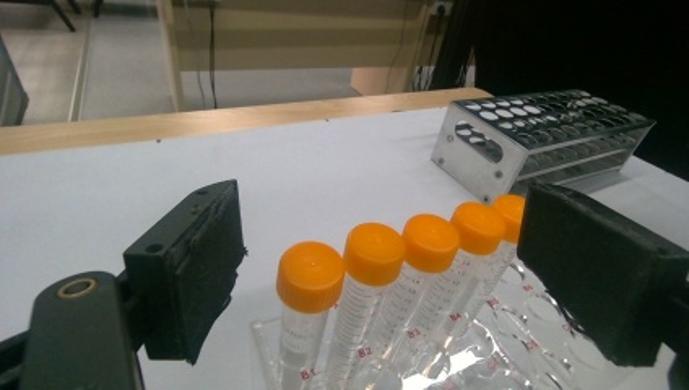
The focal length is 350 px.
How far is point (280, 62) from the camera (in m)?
1.568
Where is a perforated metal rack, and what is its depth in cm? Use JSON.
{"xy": [558, 137], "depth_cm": 33.8}
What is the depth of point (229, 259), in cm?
8.7
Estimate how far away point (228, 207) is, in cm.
8.5
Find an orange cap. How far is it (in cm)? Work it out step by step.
Position in the image: (312, 264)
Endpoints: (310, 242), (310, 312)
Apparent span = 312 − 242 = 70 px
True span ≈ 2.2 cm
Distance from the camera = focal length × true span / apparent span = 350 × 2.2 / 70 = 11.0 cm
